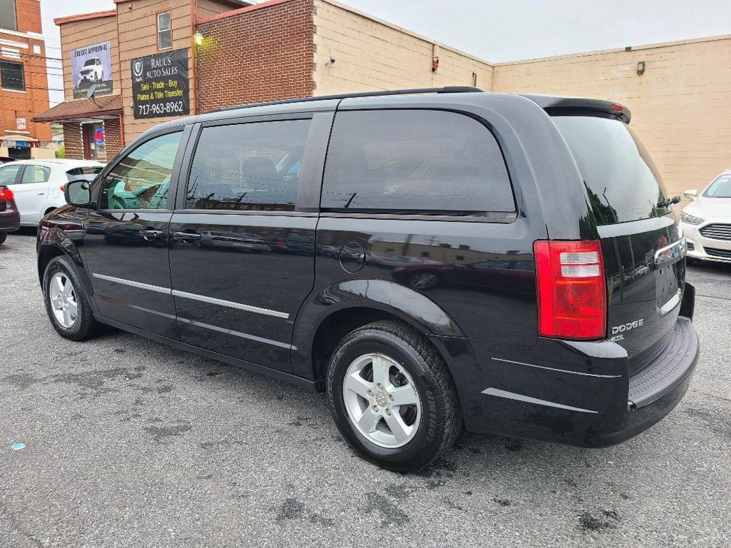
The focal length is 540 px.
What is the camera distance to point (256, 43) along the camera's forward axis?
13164mm

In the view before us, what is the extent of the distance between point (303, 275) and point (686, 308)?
2.24 meters

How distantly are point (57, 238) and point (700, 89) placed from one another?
15.5 metres

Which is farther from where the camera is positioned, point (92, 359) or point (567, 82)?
point (567, 82)

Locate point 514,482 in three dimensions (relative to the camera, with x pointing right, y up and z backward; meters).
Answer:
(0.72, -1.00, -2.60)

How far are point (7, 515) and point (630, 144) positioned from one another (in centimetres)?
336

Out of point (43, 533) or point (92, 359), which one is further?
point (92, 359)

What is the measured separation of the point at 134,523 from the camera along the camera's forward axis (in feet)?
7.43

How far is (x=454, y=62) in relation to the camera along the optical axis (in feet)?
53.2

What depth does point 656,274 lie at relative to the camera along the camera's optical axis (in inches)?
98.7

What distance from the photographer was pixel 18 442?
9.59 ft

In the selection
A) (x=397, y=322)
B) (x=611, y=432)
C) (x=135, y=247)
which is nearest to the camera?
(x=611, y=432)

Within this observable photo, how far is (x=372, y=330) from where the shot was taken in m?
2.62

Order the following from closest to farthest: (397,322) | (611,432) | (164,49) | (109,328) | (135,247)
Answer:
1. (611,432)
2. (397,322)
3. (135,247)
4. (109,328)
5. (164,49)

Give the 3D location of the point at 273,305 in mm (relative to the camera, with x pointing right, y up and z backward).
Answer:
(-513, -174, -3021)

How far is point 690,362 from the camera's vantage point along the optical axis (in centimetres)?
263

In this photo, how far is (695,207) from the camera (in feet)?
27.8

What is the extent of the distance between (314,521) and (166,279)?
1989mm

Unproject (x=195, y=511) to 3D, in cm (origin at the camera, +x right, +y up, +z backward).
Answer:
(-74, -103, -235)

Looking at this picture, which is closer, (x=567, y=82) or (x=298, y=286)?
(x=298, y=286)

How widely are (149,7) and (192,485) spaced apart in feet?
54.0

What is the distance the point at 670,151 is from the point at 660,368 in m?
14.7

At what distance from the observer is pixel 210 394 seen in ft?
11.8
